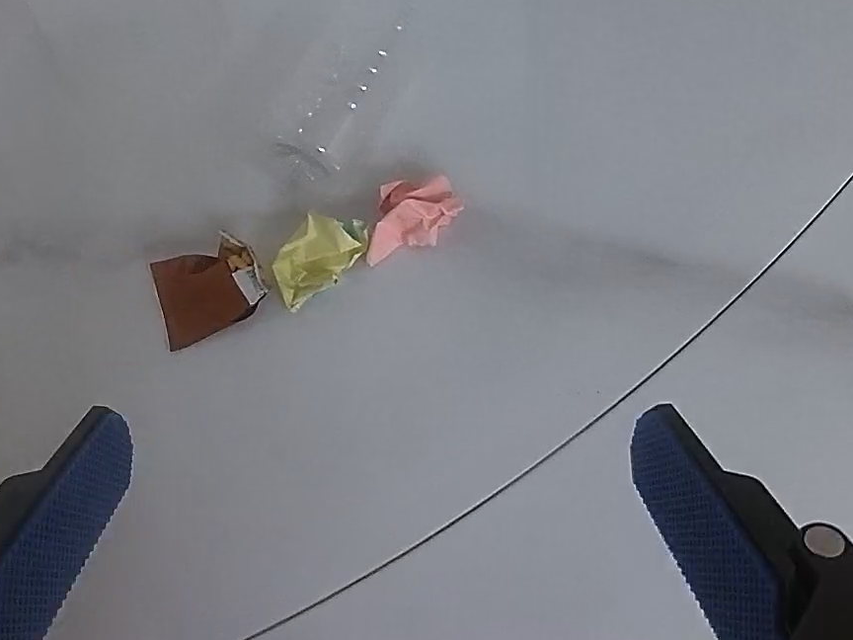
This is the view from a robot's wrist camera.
[request] 1.3 cm wide hole, the yellow paper at (323, 248) pass or not
[reply] no
[request] How far away from the viewer does the yellow paper at (323, 248) sit?
[reply] It's 30.9 cm away.
[request] What is the real-world size of the yellow paper at (323, 248) at its longest?
[reply] I'd put the yellow paper at (323, 248) at 4.9 cm.
